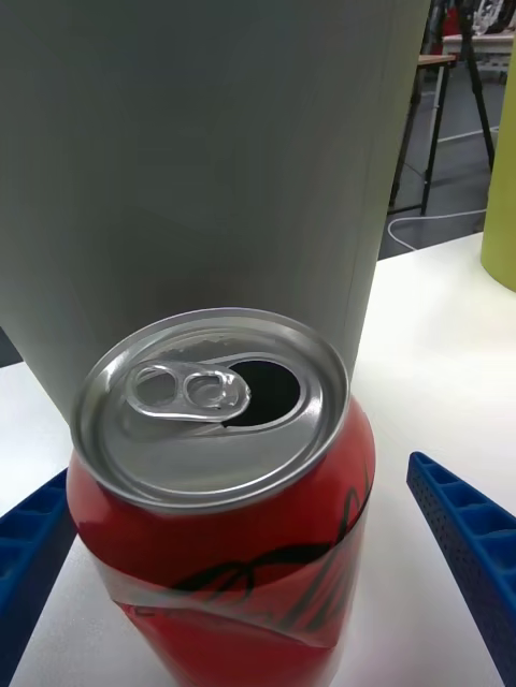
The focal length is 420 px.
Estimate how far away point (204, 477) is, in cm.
7.0
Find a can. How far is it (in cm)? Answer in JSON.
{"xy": [228, 492], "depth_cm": 6.8}
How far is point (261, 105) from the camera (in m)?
0.096
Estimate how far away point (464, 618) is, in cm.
15.7
